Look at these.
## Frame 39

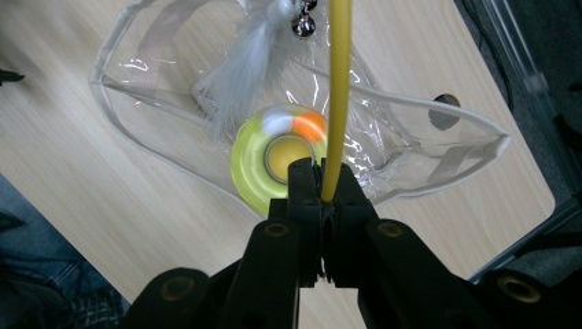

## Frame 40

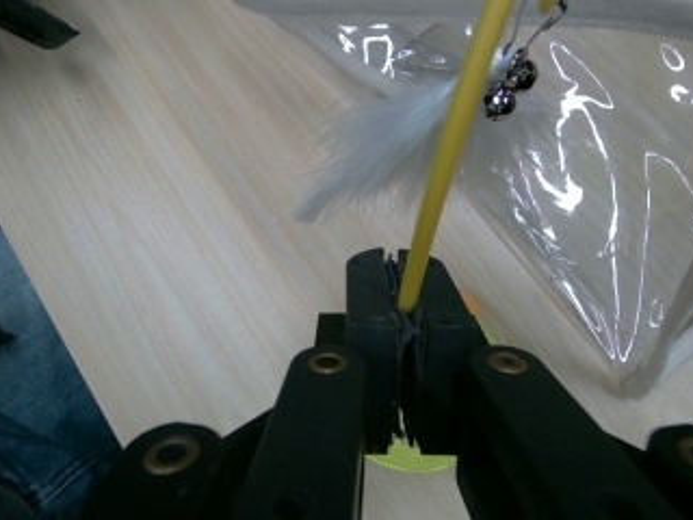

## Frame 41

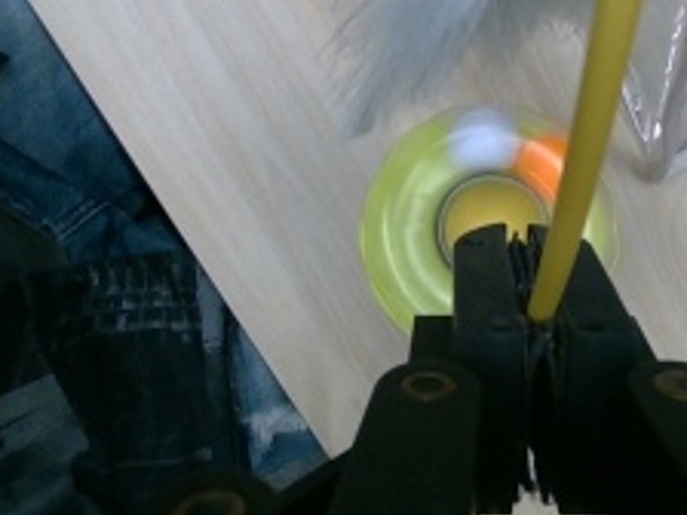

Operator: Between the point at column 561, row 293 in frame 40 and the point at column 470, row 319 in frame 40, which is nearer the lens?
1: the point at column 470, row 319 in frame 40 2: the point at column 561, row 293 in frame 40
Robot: 1
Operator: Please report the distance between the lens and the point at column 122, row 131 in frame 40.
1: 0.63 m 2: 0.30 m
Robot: 2
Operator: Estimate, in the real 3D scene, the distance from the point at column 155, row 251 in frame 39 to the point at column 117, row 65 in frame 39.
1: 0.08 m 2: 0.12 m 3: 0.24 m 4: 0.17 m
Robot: 3
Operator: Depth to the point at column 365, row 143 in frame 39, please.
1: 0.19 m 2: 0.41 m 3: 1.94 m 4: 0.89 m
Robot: 2
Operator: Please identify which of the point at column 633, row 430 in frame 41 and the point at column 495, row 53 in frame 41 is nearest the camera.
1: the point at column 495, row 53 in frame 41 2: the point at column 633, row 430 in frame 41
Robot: 2
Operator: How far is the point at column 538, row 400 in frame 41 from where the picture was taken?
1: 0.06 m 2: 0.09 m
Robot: 2
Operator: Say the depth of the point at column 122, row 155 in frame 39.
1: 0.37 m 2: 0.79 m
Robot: 1
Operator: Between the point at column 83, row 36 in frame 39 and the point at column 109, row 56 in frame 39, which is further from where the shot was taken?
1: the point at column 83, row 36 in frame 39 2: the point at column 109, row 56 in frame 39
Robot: 1
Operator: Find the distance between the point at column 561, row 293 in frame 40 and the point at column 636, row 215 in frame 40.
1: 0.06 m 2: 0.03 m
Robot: 1
